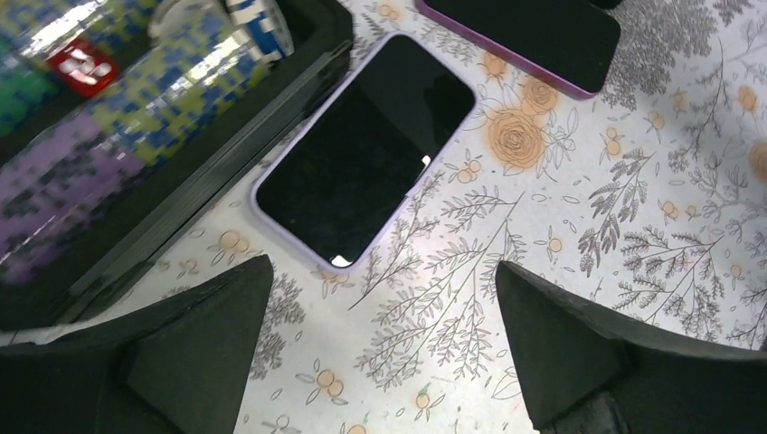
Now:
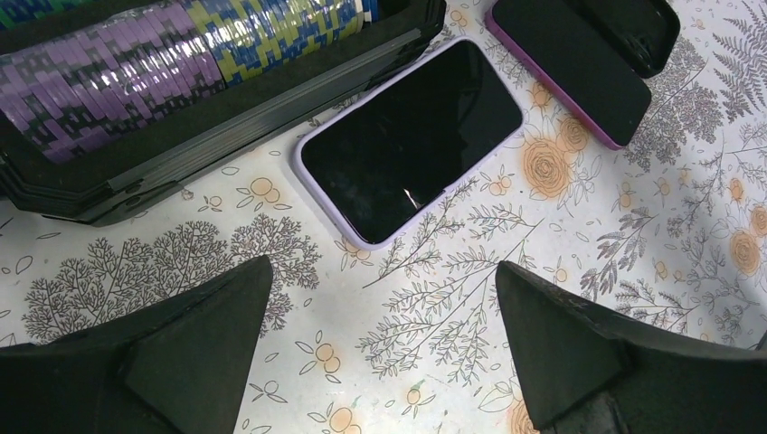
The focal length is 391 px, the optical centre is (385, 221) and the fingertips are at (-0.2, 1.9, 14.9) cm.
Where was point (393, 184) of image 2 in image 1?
[354, 204]
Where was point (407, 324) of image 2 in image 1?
[401, 333]
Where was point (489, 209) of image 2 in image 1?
[462, 198]
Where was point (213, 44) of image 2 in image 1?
[124, 139]
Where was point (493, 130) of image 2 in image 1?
[445, 119]
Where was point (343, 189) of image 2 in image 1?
[304, 222]
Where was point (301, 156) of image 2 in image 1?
[257, 202]
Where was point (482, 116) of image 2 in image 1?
[429, 108]
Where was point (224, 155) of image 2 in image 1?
[184, 221]
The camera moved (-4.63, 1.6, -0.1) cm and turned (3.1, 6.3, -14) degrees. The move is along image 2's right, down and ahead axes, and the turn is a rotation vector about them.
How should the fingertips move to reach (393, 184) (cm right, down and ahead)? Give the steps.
Match in image 1: (354, 204)
Lens distortion: small
With the camera's turn undone = (354, 204) rotated by (-3.1, -6.3, 14) degrees = (313, 213)
Shift in x = 313 - 393 = -80 px
Pixels from centre = 313 - 385 = -72 px
Depth = (focal length * move right - pixels from centre * move ahead) / shift = (391 * (-4.63) - (-72) * (-0.1)) / (-80) = (-1810.33 - 7.2) / (-80) = -1817.53 / (-80) = 22.7 cm
Right of the camera = (x - centre x) * depth / focal length = (393 - 385) * 22.7 / 391 = 0.5 cm
Down from the camera = (y - centre y) * depth / focal length = (184 - 221) * 22.7 / 391 = -2.1 cm
Offset = (right, down, depth) - fingertips = (0.5, -2.1, 22.7) - (-0.2, 1.9, 14.9) = (0.7, -4.0, 7.8) cm
Would the fingertips close on that exact spot? no
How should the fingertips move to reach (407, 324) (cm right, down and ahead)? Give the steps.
Match in image 1: (401, 333)
Lens distortion: small
With the camera's turn undone = (401, 333) rotated by (-3.1, -6.3, 14) degrees = (327, 352)
Shift in x = 327 - 407 = -80 px
Pixels from centre = 327 - 385 = -58 px
Depth = (focal length * move right - pixels from centre * move ahead) / shift = (391 * (-4.63) - (-58) * (-0.1)) / (-80) = (-1810.33 - 5.8) / (-80) = -1816.13 / (-80) = 22.7 cm
Right of the camera = (x - centre x) * depth / focal length = (407 - 385) * 22.7 / 391 = 1.3 cm
Down from the camera = (y - centre y) * depth / focal length = (324 - 221) * 22.7 / 391 = 6.0 cm
Offset = (right, down, depth) - fingertips = (1.3, 6.0, 22.7) - (-0.2, 1.9, 14.9) = (1.5, 4.1, 7.8) cm
Would the fingertips close on that exact spot? no
